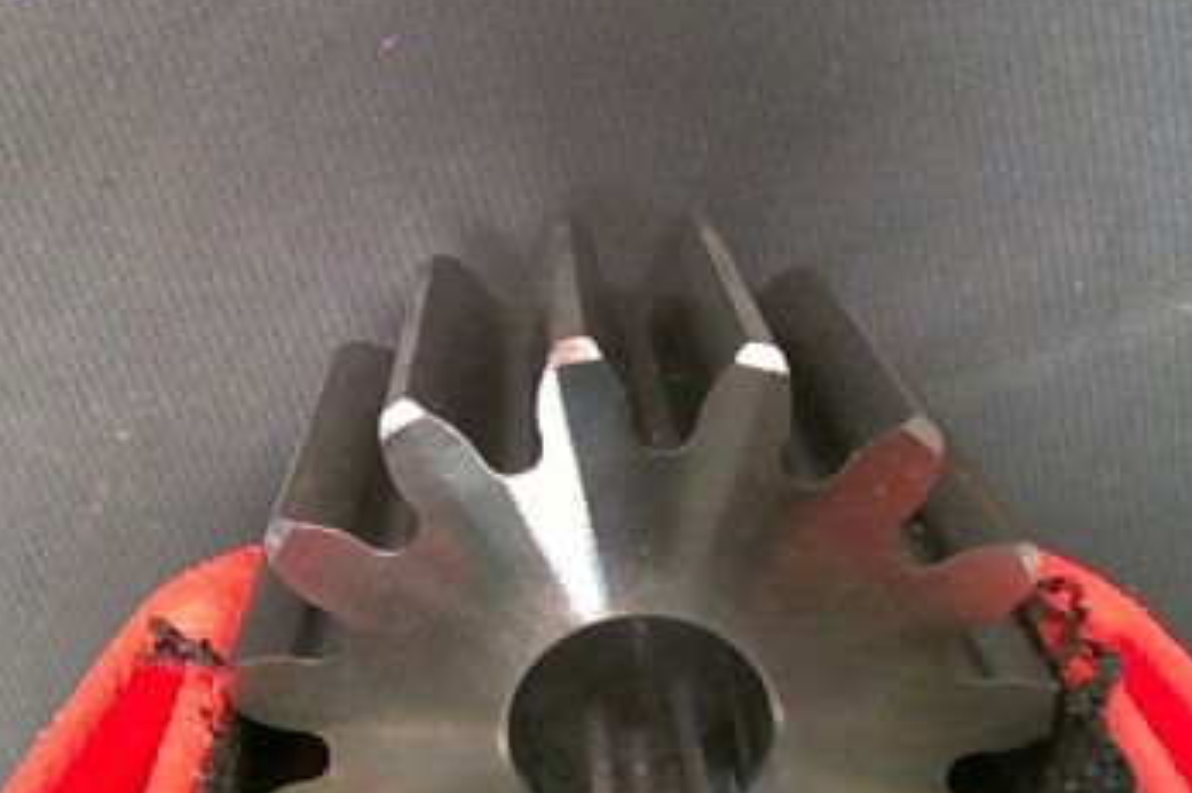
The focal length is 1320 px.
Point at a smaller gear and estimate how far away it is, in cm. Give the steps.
Pixel: (657, 722)
Endpoints: (276, 520), (967, 750)
Span in the image = √((967 - 276)² + (750 - 520)²) = 728 px
Real span ≈ 4.2 cm
Depth = focal length × real span / span in the image = 1320 × 4.2 / 728 = 7.6 cm
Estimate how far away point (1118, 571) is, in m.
0.128
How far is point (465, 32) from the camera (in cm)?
10.8
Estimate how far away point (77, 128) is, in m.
0.110
